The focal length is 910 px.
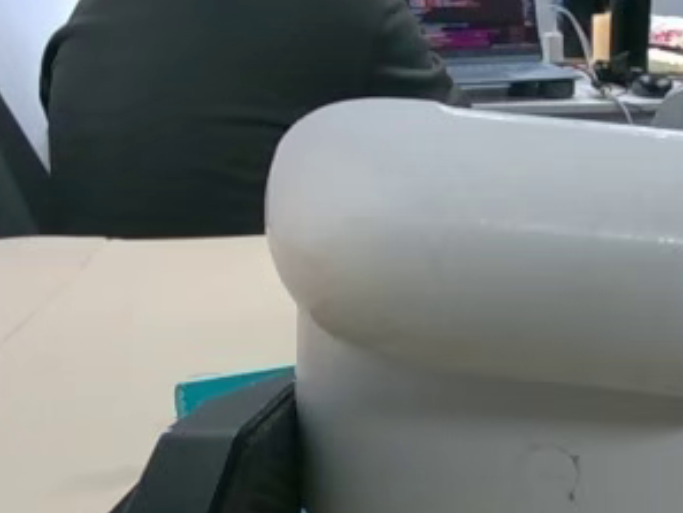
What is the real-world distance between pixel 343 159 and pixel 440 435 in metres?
0.03

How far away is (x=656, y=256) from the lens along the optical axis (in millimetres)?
69

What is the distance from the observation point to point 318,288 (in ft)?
0.26

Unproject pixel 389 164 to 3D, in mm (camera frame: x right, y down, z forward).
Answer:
(4, -8, 78)

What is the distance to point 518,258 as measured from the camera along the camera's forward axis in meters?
0.07

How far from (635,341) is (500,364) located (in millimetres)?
12

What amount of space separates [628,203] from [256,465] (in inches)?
1.55

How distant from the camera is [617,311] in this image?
2.77 inches

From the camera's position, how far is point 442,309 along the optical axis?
2.90 inches

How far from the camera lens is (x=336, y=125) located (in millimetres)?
86

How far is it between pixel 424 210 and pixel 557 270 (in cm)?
1.2

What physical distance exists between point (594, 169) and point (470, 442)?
0.03 m

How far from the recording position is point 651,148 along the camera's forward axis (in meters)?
0.08

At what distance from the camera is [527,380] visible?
8.0cm

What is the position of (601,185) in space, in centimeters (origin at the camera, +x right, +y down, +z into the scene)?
(2.1, -0.6, 7.4)

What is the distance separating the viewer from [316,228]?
0.08 meters

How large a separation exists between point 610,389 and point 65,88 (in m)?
0.99

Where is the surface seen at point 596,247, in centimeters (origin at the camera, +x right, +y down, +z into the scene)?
(2.0, -0.1, 7.1)
